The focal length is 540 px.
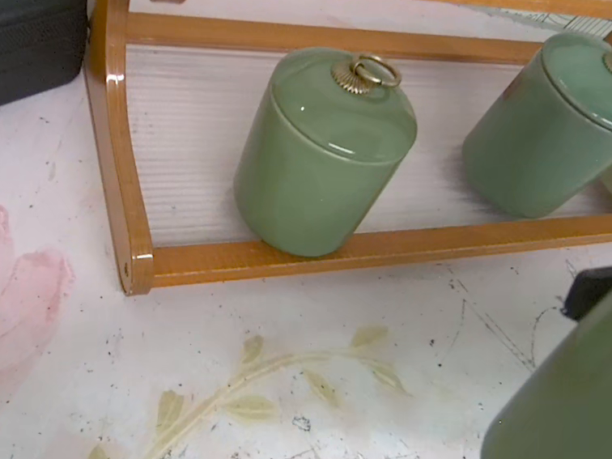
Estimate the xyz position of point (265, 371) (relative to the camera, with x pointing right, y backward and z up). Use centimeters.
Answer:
(-2.4, -28.9, -7.2)

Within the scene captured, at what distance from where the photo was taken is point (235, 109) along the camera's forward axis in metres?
0.368

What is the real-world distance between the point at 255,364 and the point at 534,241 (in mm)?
213

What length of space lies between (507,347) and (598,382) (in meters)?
0.244

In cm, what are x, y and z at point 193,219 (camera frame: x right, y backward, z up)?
(-6.8, -31.5, 0.5)

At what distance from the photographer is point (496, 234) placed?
15.12 inches

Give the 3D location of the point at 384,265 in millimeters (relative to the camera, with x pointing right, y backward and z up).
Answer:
(43, -338, -21)

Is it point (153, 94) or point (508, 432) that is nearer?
point (508, 432)

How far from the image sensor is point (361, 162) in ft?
0.839

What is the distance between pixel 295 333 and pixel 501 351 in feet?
0.461

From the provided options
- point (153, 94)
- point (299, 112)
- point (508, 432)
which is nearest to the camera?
point (508, 432)

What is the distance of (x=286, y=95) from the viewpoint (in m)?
0.256

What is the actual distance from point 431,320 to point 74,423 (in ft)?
0.723

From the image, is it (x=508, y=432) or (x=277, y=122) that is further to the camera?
(x=277, y=122)

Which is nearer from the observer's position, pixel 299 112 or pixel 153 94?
pixel 299 112

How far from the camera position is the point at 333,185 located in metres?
0.262

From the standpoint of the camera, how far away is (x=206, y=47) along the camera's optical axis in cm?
37.9

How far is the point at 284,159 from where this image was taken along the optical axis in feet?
0.851

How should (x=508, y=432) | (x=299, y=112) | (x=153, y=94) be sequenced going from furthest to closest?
1. (x=153, y=94)
2. (x=299, y=112)
3. (x=508, y=432)

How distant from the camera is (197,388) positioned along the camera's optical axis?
267 mm

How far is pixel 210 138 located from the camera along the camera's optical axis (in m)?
0.349

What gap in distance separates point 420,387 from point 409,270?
0.074 metres

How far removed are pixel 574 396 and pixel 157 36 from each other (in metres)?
0.315
